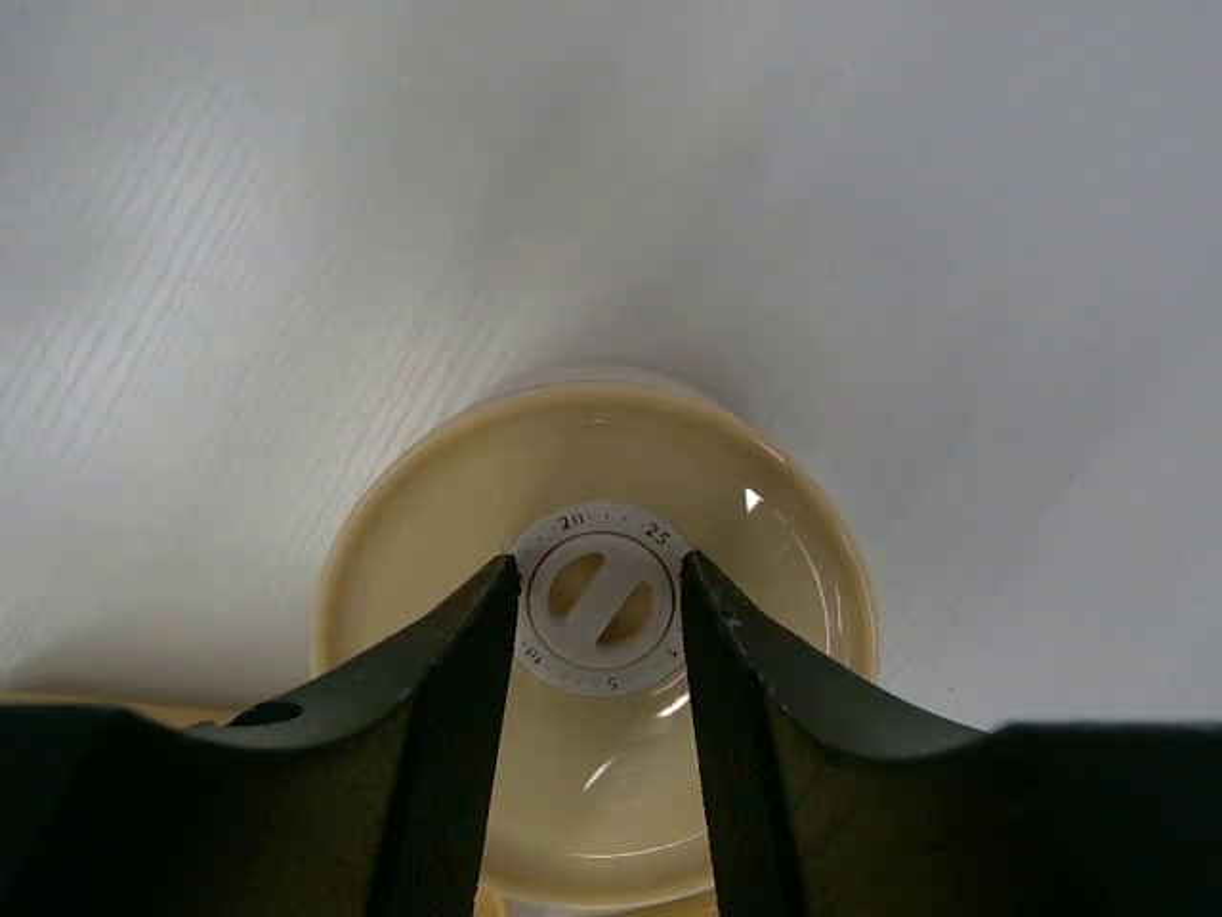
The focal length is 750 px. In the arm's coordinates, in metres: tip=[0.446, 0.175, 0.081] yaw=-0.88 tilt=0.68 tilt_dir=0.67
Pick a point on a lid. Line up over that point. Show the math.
Lid: at (596, 478)
Where the gripper would land: (592, 566)
Offset right in the image: about 0.001 m
Offset up in the image: about 0.020 m
Image right, in the arm's axes = (cos(yaw), sin(yaw)) = (cos(-0.88), sin(-0.88)) = (0.637, -0.771)
Image up, in the arm's axes = (-sin(yaw), cos(yaw)) = (0.771, 0.637)
Move = offset right * image right + offset up * image up = 0.001 * (0.637, -0.771) + 0.020 * (0.771, 0.637) = (0.016, 0.012) m
Goal = tip + move = (0.446, 0.175) + (0.016, 0.012) = (0.462, 0.187) m
Length of the move = sqrt(0.016^2 + 0.012^2) = 0.02000 m
Lined up before the move (within 0.02 m)? 0.02000 >= 0.02, so no
